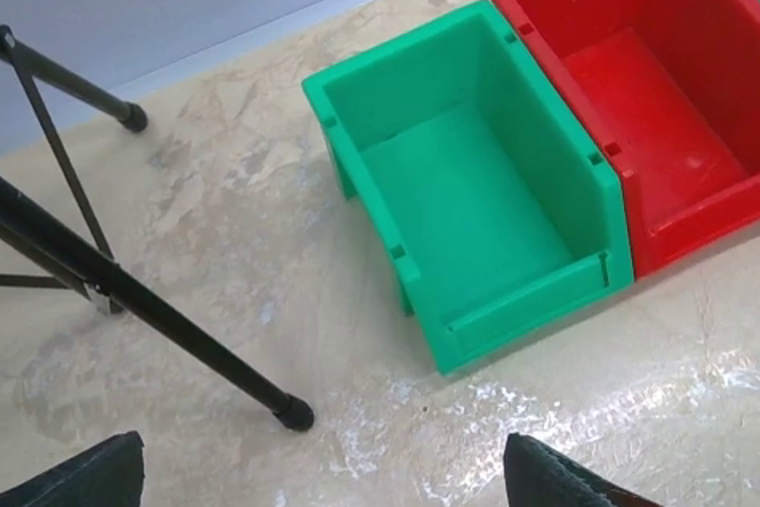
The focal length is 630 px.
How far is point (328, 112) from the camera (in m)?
0.348
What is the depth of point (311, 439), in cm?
37.5
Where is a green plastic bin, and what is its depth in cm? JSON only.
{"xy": [493, 197], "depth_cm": 40.0}
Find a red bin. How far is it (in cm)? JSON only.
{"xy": [703, 99], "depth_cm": 38.8}
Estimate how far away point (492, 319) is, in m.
0.338
